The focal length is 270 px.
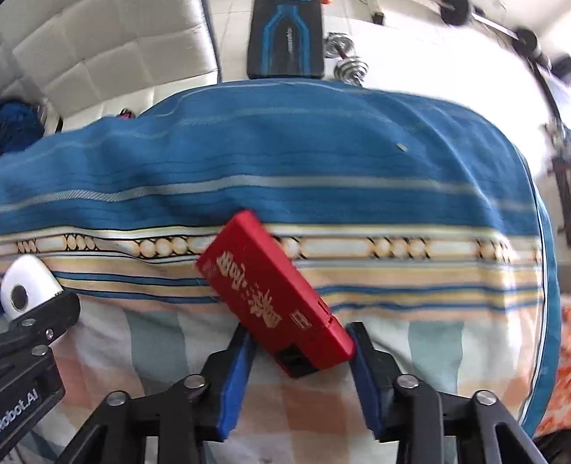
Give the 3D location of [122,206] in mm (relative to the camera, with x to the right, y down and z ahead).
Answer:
(-75, -13, 109)

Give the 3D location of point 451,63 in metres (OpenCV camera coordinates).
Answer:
(0.873, -0.950, 1.065)

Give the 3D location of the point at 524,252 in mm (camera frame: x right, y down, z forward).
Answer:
(129, 7, 105)

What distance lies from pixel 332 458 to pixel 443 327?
90mm

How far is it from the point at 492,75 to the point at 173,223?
6.274 feet

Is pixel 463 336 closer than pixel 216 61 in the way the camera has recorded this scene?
Yes

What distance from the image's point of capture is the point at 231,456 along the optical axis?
0.10m

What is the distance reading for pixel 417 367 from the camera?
9.4 cm

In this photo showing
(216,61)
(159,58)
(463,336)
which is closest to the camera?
(463,336)

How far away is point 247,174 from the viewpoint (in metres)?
0.11

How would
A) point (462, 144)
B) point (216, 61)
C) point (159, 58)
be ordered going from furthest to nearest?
point (216, 61), point (159, 58), point (462, 144)

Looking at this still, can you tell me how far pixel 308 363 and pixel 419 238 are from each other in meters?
0.07

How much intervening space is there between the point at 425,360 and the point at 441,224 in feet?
0.19

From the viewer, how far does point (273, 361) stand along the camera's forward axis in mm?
108

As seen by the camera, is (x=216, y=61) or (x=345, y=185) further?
(x=216, y=61)

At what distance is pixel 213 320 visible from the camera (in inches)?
4.31

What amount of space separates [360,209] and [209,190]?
6.1cm

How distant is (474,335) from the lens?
0.10 m

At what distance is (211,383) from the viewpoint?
0.07 metres

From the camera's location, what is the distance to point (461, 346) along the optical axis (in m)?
0.09

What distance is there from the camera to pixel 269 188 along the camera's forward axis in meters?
0.11

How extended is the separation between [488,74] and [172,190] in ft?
6.12

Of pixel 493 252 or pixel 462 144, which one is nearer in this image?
pixel 493 252
